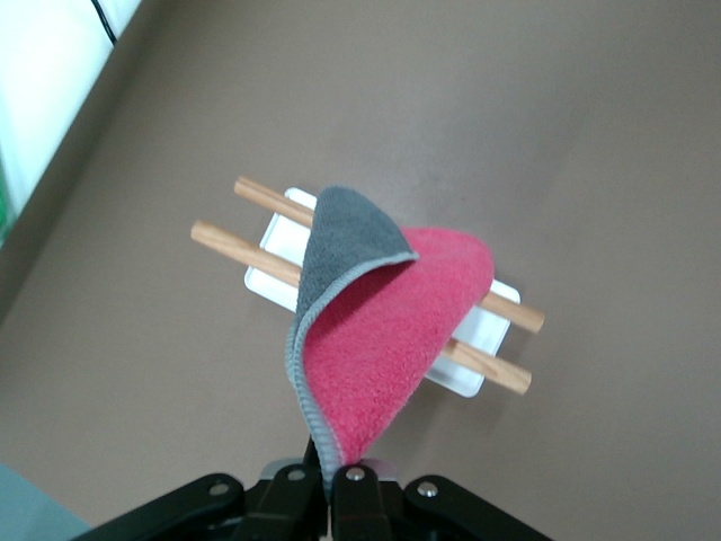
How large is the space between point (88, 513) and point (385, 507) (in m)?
0.448

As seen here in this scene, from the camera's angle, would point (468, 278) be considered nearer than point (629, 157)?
Yes

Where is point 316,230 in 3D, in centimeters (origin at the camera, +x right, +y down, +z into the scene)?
(-2.3, -2.1, 20.5)

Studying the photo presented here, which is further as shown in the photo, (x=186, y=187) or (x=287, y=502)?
(x=186, y=187)

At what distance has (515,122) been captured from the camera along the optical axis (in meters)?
0.403

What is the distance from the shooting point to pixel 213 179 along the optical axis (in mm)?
428

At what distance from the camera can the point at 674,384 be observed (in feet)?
1.227

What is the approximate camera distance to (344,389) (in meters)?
0.149

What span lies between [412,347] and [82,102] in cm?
46.0

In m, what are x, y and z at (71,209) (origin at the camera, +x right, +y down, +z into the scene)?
(-0.298, -0.068, 0.441)

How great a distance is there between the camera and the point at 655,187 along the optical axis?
387 mm

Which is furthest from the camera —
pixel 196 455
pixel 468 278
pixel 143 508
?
pixel 196 455

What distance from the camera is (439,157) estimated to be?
408 mm

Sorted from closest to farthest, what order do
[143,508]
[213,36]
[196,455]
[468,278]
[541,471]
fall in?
[143,508] < [468,278] < [541,471] < [196,455] < [213,36]

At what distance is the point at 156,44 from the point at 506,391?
19.07 inches

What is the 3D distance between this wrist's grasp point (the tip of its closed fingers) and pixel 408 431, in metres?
0.248

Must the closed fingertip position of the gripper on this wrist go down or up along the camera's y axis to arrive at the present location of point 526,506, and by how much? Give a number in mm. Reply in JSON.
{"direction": "down", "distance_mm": 140}

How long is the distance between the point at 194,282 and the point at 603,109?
16.37 inches

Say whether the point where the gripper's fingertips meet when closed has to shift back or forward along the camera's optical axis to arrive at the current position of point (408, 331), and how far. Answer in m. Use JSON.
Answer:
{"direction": "forward", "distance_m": 0.019}

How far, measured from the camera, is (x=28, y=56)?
45.4cm

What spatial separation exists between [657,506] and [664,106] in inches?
13.81

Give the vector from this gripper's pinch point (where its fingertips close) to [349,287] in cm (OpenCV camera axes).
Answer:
(0.4, -5.7, 3.0)

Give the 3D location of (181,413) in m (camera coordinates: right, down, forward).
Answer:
(-0.174, 0.132, 0.415)

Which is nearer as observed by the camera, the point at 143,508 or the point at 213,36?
the point at 143,508

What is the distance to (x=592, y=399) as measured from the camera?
380 mm

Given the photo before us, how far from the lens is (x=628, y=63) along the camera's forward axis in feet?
1.301

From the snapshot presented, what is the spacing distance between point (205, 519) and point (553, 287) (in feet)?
1.175
